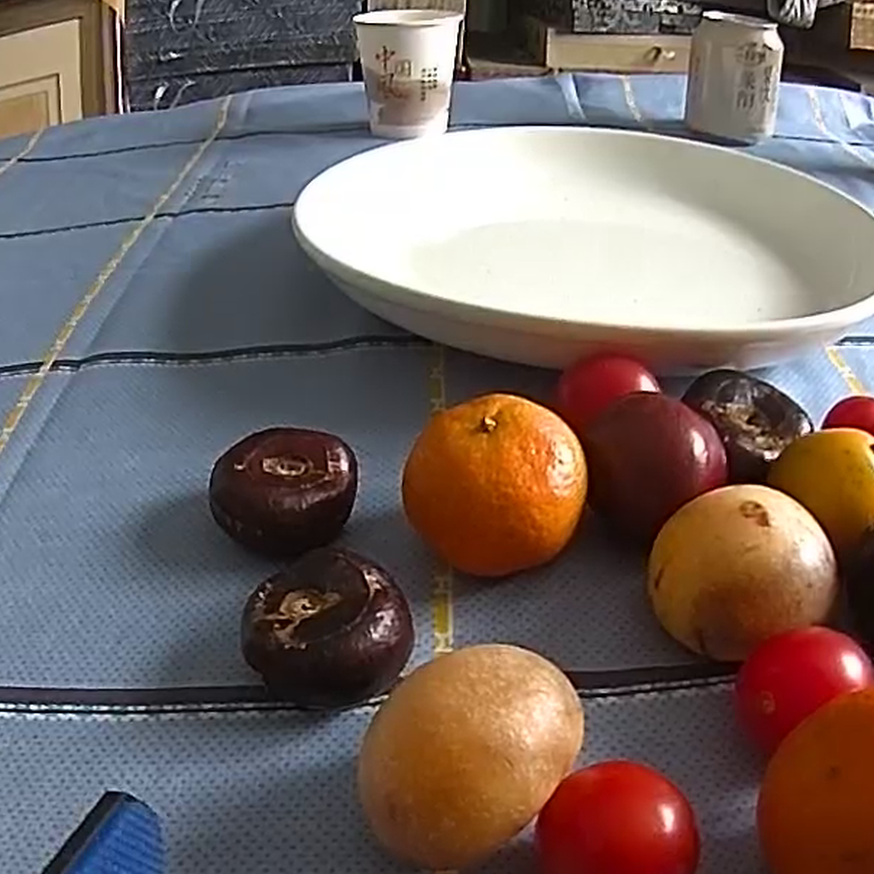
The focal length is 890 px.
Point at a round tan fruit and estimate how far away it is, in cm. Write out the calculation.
Pixel: (469, 747)
Opposite edges: (378, 839), (553, 664)
Size in pixels = sqrt((553 - 378)^2 + (839 - 664)^2) = 247 px
Real size ≈ 4.6 cm
Distance = focal length * real size / size in pixels = 890 * 4.6 / 247 = 16.6 cm
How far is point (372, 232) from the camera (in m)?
0.375
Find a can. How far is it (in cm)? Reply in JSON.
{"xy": [735, 54], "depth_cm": 52.5}
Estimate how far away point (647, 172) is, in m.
0.445
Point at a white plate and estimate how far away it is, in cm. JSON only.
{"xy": [502, 243], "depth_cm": 39.2}
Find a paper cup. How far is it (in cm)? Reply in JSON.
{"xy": [405, 48], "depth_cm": 50.0}
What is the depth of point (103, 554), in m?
0.235
